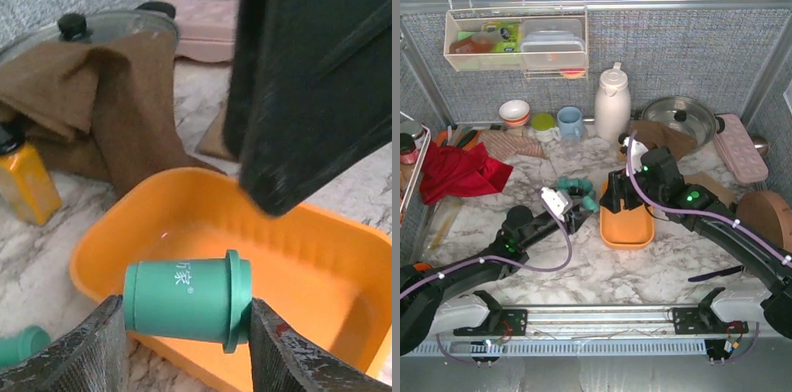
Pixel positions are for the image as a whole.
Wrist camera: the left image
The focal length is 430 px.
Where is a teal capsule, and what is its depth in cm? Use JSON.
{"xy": [185, 301], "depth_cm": 14.0}
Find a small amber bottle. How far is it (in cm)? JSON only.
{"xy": [21, 178], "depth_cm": 42.4}
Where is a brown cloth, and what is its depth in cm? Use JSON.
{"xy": [108, 101], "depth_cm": 42.1}
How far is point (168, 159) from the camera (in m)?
0.416
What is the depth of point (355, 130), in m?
0.106
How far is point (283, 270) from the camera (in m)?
0.385
